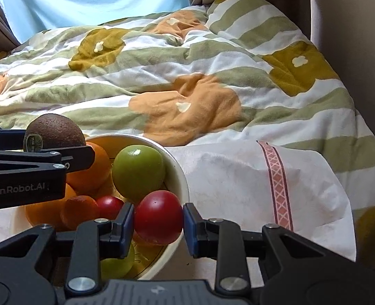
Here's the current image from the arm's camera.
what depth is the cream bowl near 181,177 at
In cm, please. Approximately 24.7 cm.
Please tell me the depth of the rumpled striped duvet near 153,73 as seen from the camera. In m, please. Approximately 0.723 m.
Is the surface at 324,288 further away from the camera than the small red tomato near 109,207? No.
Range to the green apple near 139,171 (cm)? Approximately 24.3 cm.
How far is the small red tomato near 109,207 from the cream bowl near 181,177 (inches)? Approximately 2.9 in.
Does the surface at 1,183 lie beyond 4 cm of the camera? Yes.
